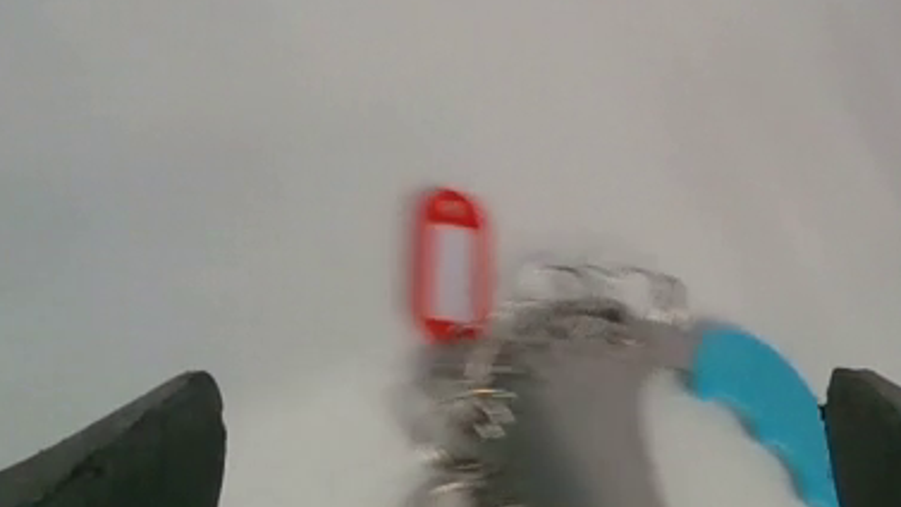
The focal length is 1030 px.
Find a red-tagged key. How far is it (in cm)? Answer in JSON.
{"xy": [450, 230], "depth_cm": 30.4}
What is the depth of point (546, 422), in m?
0.294
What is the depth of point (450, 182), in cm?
31.2
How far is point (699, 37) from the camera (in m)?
0.372
